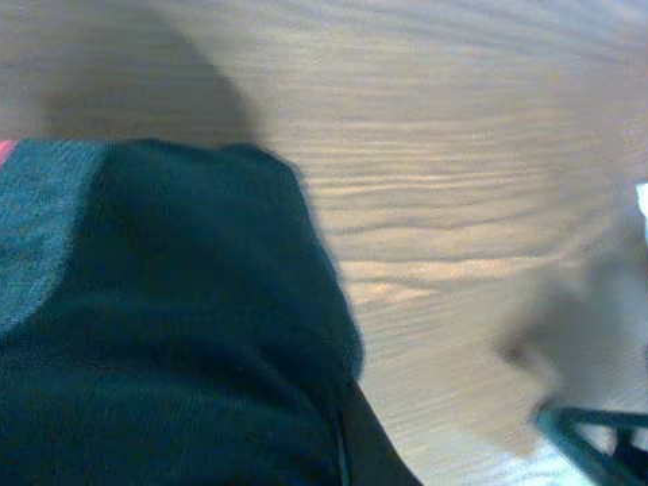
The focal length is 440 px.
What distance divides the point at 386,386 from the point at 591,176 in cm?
28.9

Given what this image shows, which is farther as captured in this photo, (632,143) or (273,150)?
(632,143)

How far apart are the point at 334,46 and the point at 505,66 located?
16.6 centimetres

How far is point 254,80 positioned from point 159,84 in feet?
0.192

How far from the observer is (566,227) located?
406 millimetres

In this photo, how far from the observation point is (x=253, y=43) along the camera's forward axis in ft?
0.905

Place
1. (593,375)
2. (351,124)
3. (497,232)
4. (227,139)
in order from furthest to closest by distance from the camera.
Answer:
1. (593,375)
2. (497,232)
3. (351,124)
4. (227,139)

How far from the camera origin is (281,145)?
0.283 metres

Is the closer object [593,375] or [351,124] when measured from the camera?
[351,124]

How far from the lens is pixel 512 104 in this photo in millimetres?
380

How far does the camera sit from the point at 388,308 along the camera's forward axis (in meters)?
0.316

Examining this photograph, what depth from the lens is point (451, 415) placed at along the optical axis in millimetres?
339

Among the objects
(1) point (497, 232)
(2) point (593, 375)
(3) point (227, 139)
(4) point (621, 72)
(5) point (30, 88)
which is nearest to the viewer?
(5) point (30, 88)

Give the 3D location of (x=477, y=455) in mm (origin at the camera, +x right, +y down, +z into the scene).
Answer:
(120, 168, 350)

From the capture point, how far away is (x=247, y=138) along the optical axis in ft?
0.894

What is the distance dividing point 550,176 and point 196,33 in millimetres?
317

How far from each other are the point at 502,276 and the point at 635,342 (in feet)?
0.634

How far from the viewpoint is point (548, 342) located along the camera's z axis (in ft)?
1.281

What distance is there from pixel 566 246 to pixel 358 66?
0.251 metres

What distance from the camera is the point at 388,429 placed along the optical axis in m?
0.313

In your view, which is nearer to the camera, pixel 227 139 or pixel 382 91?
pixel 227 139

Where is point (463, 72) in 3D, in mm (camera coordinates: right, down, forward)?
(111, -137, 356)

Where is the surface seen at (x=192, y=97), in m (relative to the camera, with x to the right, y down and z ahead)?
(-0.079, -0.087, 0.258)
